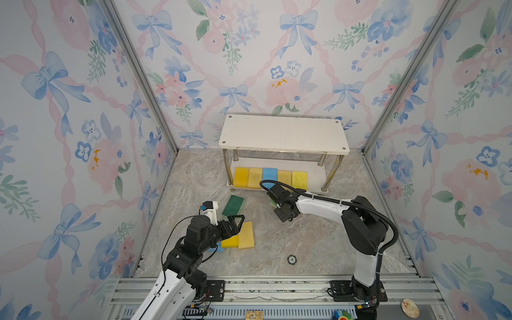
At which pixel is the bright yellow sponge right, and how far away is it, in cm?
(240, 177), 98.1 cm
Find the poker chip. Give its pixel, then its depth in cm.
(291, 260), 83.0 cm
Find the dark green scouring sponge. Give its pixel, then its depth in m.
(234, 203), 0.980 m
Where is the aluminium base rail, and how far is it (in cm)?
(280, 298), 74.4 cm
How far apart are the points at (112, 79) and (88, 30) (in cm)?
16.4
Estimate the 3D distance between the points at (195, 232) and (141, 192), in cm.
51.8
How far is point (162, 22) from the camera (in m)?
0.76
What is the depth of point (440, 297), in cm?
75.1
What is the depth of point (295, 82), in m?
0.95
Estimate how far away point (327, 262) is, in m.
0.83
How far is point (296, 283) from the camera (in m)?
0.79
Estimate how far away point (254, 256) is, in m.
0.84
